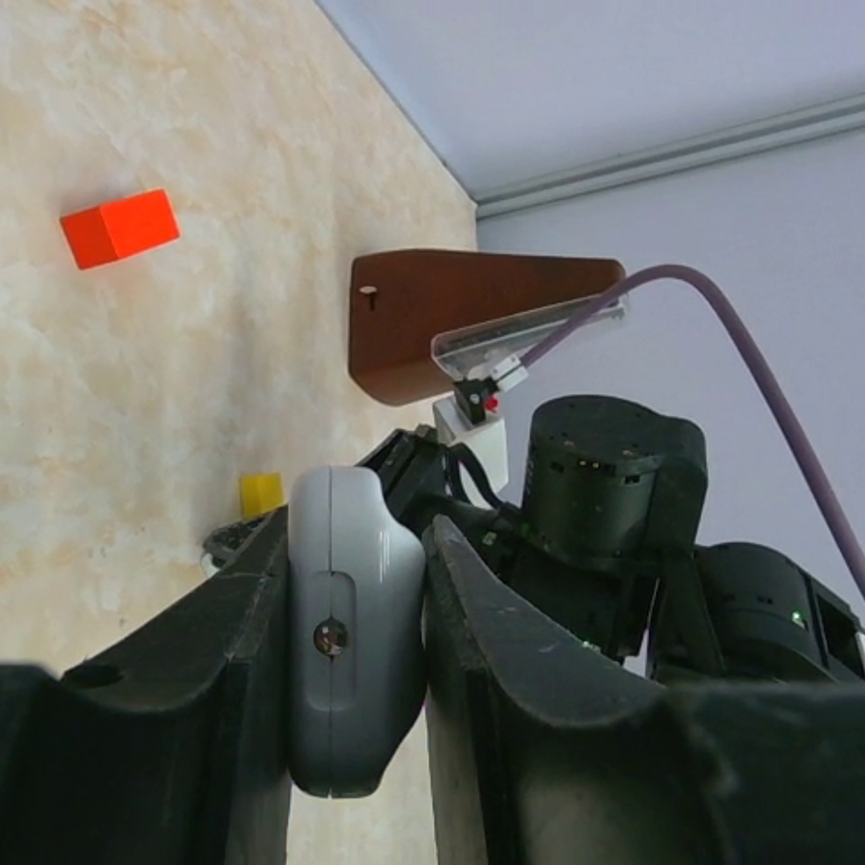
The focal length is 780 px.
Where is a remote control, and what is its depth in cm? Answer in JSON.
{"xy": [354, 667], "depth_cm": 11.0}
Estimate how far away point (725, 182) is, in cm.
86.2
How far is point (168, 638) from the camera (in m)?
0.09
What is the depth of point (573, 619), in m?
0.33
